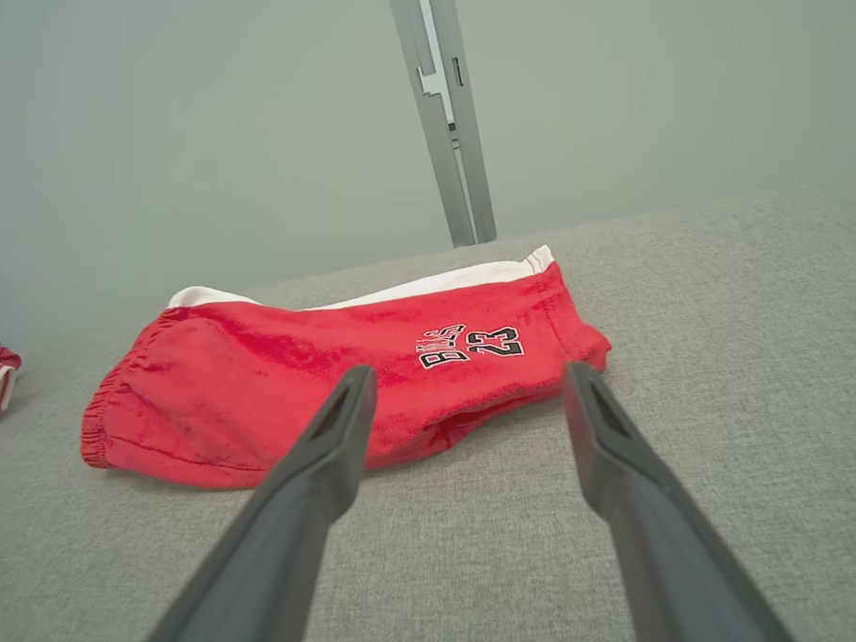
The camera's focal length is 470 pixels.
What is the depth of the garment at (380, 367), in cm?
26.8
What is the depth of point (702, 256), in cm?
33.6
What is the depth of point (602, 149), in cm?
68.8
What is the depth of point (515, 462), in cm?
22.2
